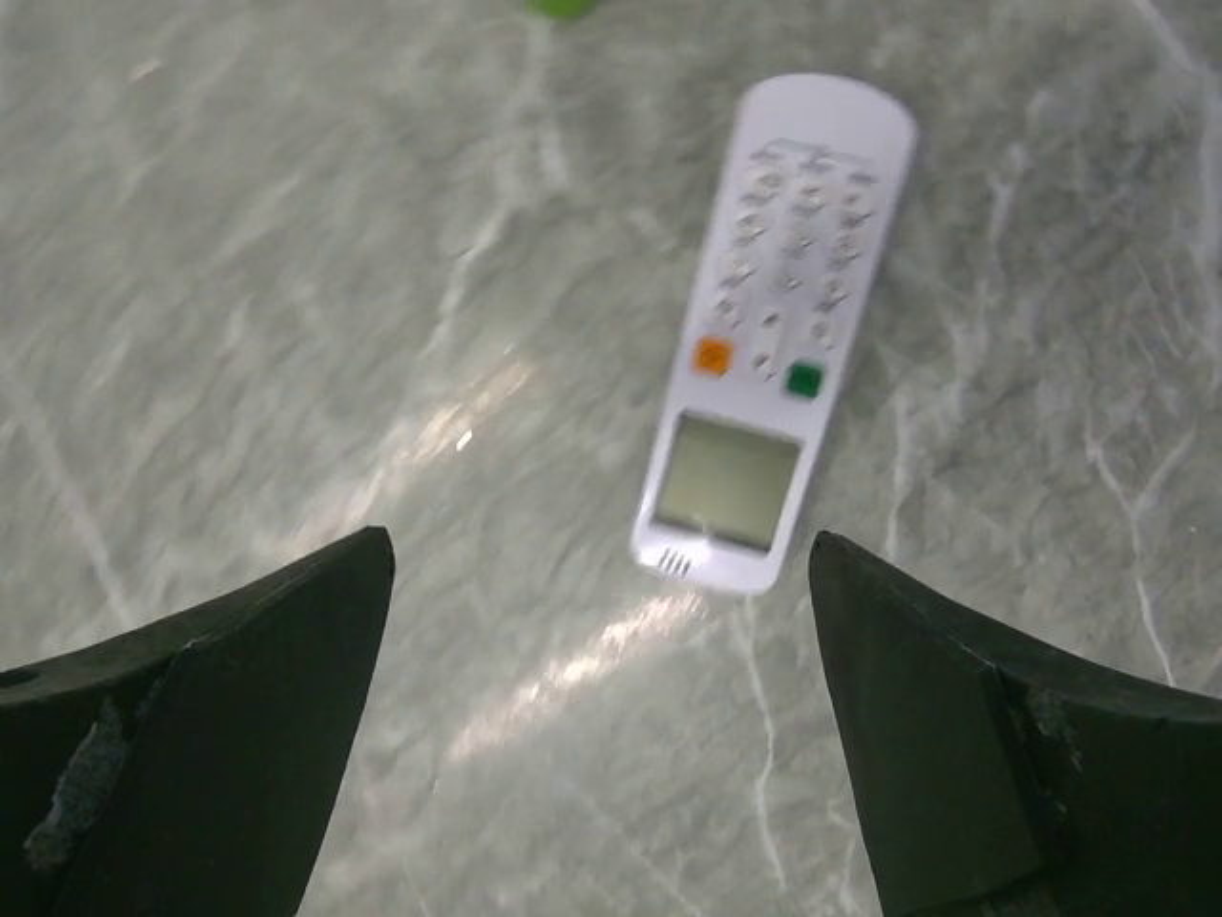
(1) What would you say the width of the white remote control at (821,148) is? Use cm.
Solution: The physical width of the white remote control at (821,148) comes out to 4.7cm.
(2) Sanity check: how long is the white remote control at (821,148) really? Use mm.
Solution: The overall length of the white remote control at (821,148) works out to 145mm.
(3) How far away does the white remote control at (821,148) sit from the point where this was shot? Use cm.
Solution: Along the camera's viewing axis, the white remote control at (821,148) is 19.8cm out.
